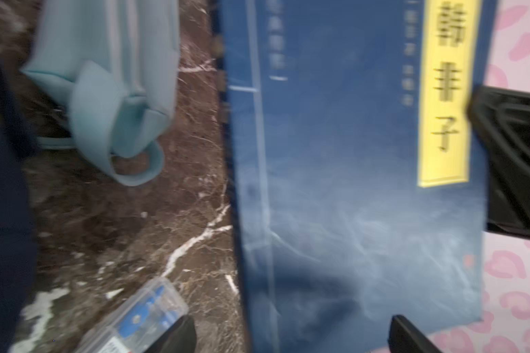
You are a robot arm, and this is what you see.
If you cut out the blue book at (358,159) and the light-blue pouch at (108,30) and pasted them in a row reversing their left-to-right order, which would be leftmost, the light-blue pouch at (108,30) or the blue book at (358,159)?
The blue book.
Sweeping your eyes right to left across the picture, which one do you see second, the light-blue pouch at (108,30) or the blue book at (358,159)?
The light-blue pouch.
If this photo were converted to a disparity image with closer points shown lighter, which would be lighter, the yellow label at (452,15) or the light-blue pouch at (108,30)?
The yellow label.
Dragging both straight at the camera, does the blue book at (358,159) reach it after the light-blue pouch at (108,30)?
No.
